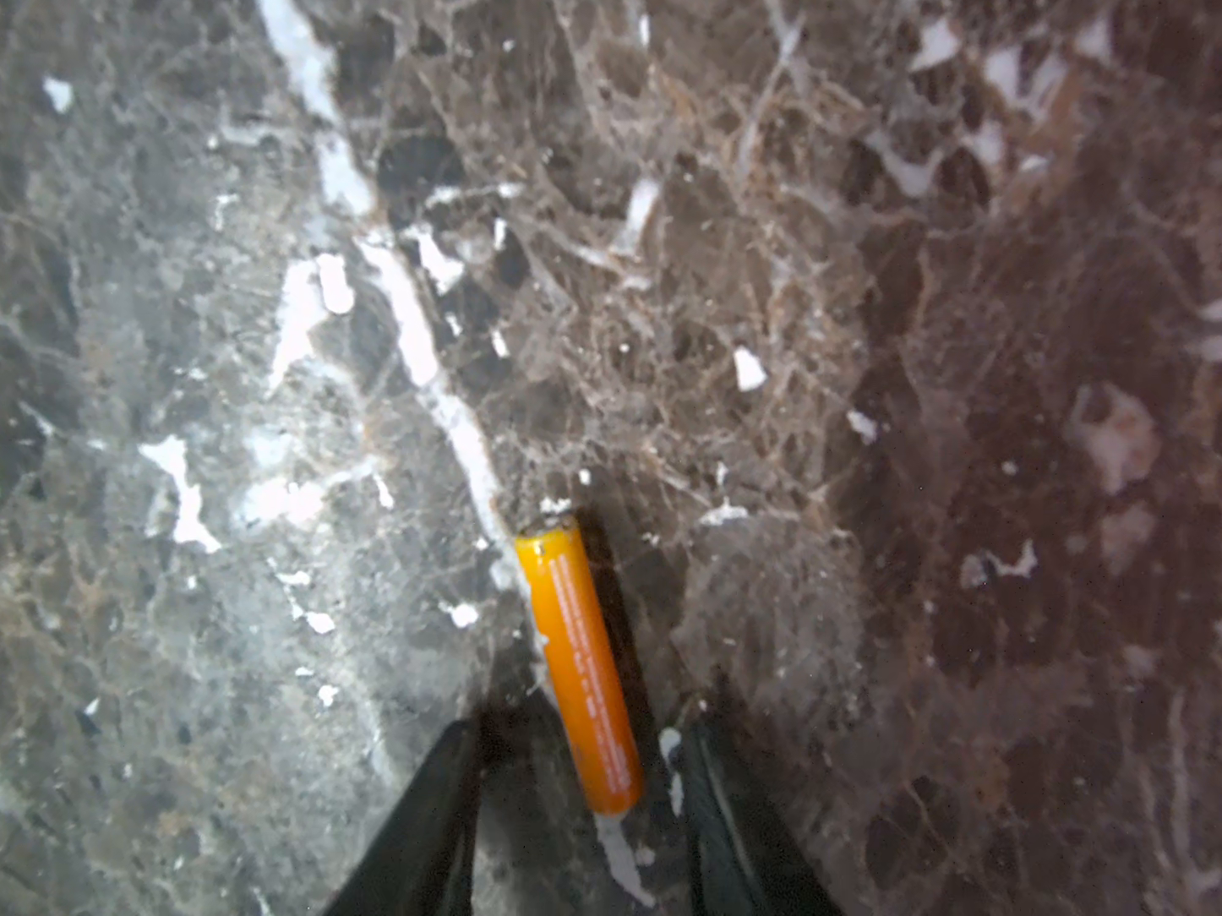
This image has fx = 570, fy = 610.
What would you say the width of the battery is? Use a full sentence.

Width-wise, the battery comes in at 10 millimeters.

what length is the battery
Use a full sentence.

The maximum extent of the battery is roughly 46 millimeters.

